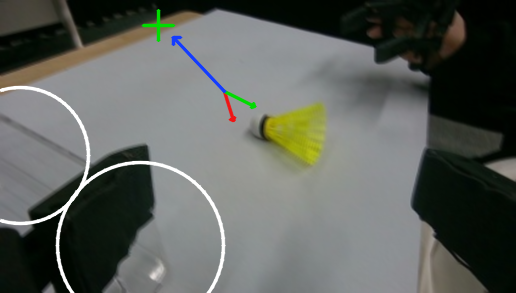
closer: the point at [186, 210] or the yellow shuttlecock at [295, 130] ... the point at [186, 210]
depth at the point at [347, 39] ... 63 centimetres
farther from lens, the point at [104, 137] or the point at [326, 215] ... the point at [104, 137]
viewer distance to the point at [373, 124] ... 35 centimetres
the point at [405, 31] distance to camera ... 36 centimetres
